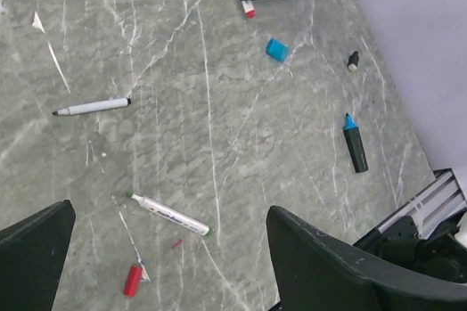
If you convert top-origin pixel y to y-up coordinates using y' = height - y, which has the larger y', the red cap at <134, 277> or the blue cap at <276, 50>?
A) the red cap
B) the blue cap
B) the blue cap

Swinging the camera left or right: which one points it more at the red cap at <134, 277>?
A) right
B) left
B) left

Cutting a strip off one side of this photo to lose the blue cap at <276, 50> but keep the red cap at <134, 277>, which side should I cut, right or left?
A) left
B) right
B) right

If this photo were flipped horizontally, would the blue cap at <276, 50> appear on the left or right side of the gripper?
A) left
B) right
A) left

